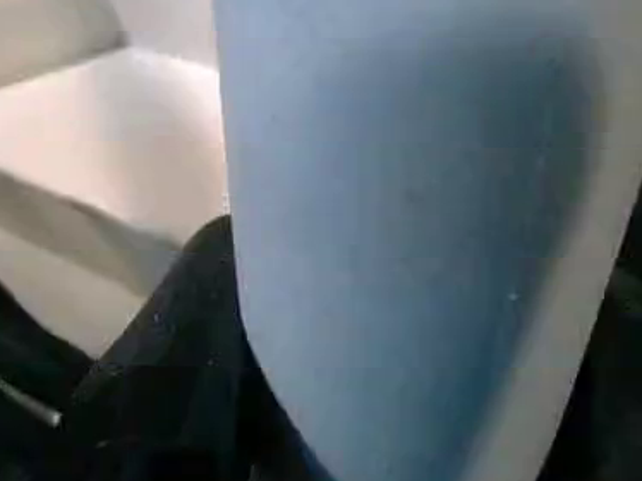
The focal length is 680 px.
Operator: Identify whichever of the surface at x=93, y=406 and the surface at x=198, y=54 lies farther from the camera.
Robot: surface at x=198, y=54
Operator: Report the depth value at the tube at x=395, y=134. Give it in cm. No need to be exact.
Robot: 5
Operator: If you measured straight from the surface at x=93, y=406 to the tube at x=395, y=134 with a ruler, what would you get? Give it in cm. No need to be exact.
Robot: 4
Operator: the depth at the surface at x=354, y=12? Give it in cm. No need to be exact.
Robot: 5
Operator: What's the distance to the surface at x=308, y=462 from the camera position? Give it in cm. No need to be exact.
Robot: 7
